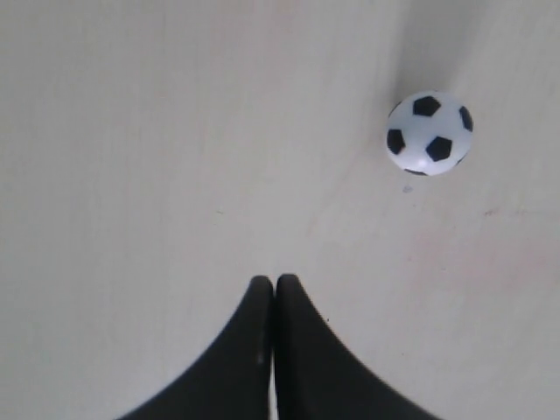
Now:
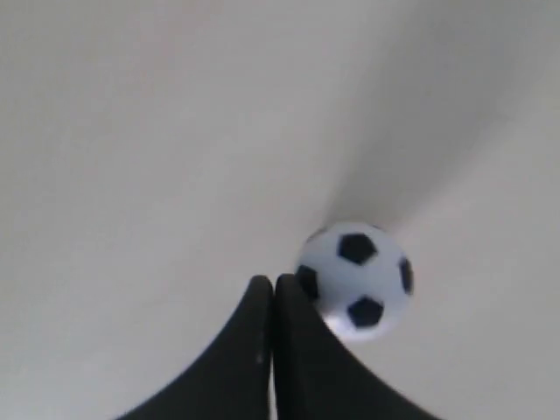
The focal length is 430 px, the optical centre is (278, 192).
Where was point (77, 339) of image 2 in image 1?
[285, 223]
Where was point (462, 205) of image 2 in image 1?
[528, 39]
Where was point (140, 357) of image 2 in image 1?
[327, 224]
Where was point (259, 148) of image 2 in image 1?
[374, 47]
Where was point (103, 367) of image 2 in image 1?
[305, 238]
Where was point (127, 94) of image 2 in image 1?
[279, 41]
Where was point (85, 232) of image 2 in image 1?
[273, 147]
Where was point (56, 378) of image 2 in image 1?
[278, 254]
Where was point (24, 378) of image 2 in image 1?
[258, 260]
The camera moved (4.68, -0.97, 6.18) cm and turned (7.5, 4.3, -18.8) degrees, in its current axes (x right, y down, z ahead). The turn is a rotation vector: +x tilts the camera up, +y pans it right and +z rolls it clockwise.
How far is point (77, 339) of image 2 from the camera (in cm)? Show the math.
Match in image 1: (285, 223)
Lens distortion: small
With the camera's turn undone = (285, 223) rotated by (-7.5, -4.3, 18.8) degrees = (233, 275)
Parallax in x = 233 − 77 = 156 px
Pixels from centre = 233 − 278 = -45 px
Depth = (focal length × move right − pixels from centre × move ahead) ÷ parallax = (430 × 4.68 − (-45) × 6.18) ÷ 156 = (2012.4 − (-278.1)) ÷ 156 = 2290.5 ÷ 156 = 14.7 cm
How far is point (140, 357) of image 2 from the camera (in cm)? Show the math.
Match in image 1: (327, 224)
Lens distortion: small
With the camera's turn undone = (327, 224) rotated by (-7.5, -4.3, 18.8) degrees = (273, 289)
Parallax in x = 273 − 140 = 133 px
Pixels from centre = 273 − 278 = -5 px
Depth = (focal length × move right − pixels from centre × move ahead) ÷ parallax = (430 × 4.68 − (-5) × 6.18) ÷ 133 = (2012.4 − (-30.9)) ÷ 133 = 2043.3 ÷ 133 = 15.4 cm
